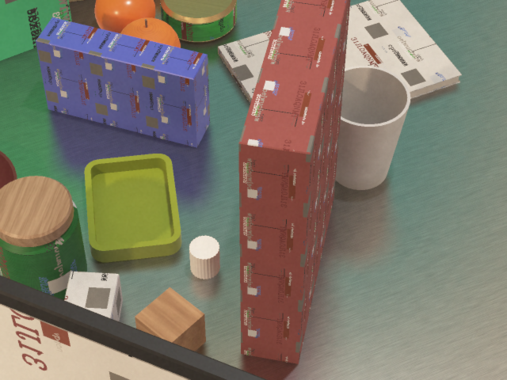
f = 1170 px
(1) Farther one, the box at 289,174 or the cup at 369,142?
Solution: The cup
(2) Please identify which of the cap at 204,257 and the spot at pixel 409,28 is nearest the camera.
Solution: The cap at 204,257
(3) If I'm looking through this camera, how far away is the spot at pixel 203,80? Roughly is fine.
Solution: 45 inches
(4) Estimate the camera's range to the spot at pixel 108,100. Roughly is fine.
Solution: 46 inches
(5) How far away does the spot at pixel 403,190 sit from the point where this was shot? Roughly is fine.
Solution: 45 inches
(6) Length of the straight line joining the cap at 204,257 and the cup at 369,142? Roughly is fine.
Solution: 7 inches
(7) What depth would a depth sensor at the camera report for the spot at pixel 354,132? Roughly is fine.
Solution: 42 inches
